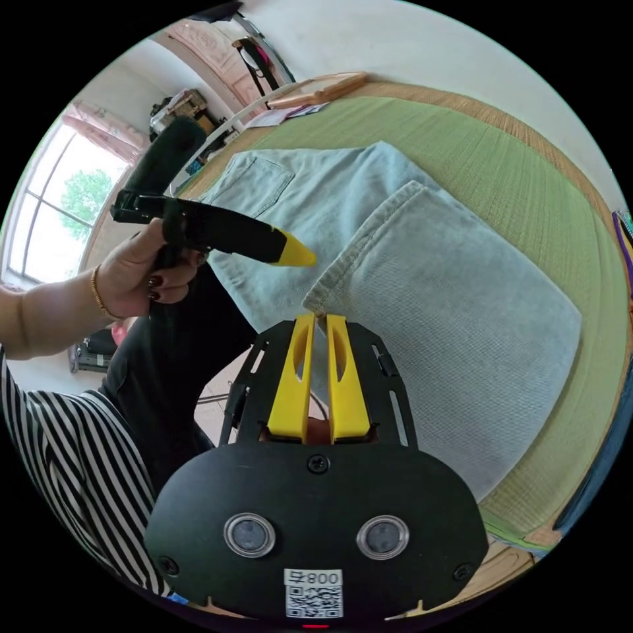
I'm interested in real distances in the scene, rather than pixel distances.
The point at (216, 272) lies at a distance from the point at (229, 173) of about 15.9 inches.
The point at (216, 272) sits 13.2 inches from the camera.
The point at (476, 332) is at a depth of 7.3 inches.
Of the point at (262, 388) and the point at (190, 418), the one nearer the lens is the point at (262, 388).
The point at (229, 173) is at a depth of 17.5 inches.
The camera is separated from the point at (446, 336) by 7.8 inches.
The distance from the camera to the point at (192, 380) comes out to 14.1 inches.
